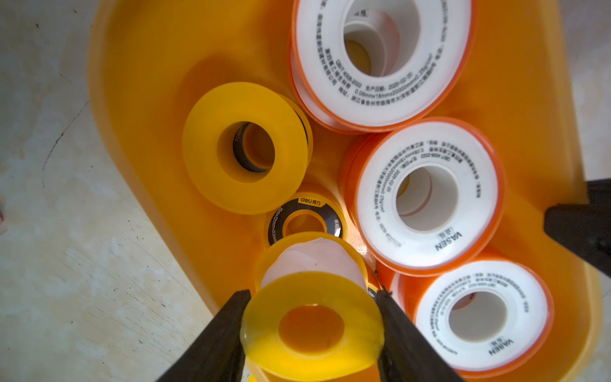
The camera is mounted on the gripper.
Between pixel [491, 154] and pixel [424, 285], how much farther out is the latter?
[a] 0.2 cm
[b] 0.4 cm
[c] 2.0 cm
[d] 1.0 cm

c

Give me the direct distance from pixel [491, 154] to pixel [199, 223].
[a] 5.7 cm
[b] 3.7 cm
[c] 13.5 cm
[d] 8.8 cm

c

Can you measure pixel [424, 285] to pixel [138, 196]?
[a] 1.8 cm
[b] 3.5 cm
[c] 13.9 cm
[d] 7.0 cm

c

